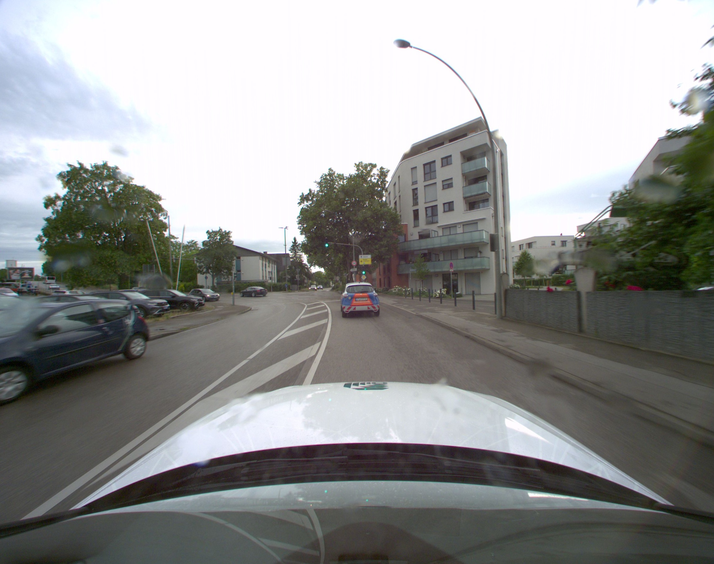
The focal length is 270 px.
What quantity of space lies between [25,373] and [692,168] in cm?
962

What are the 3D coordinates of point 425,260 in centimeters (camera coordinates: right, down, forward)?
(785, -251, 3322)

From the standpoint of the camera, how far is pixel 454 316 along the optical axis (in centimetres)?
1030

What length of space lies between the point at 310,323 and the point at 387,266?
1177 inches

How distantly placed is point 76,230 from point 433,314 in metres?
35.7

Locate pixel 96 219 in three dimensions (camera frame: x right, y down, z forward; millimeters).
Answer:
(-27734, -6312, 27893)

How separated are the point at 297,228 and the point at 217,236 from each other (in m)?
26.8

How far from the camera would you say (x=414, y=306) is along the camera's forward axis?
48.5 feet

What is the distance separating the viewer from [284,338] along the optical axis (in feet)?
25.1

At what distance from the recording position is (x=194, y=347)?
7097 mm

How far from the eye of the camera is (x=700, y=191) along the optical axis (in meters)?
4.62

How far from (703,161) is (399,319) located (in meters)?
8.58

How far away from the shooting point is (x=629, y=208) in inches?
245

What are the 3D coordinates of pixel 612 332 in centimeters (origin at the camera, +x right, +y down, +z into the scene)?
(547, 112, 584)

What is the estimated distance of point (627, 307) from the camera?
18.1 feet

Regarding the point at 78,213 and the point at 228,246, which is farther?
the point at 228,246

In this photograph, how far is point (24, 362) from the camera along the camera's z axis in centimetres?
430

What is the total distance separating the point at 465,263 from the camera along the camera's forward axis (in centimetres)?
2947

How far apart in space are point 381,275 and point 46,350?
4093 centimetres

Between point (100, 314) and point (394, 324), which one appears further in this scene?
point (394, 324)

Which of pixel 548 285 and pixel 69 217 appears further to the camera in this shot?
pixel 69 217

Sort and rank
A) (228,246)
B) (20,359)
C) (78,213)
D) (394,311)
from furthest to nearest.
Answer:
1. (228,246)
2. (78,213)
3. (394,311)
4. (20,359)

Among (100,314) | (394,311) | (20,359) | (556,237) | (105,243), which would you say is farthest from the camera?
(556,237)
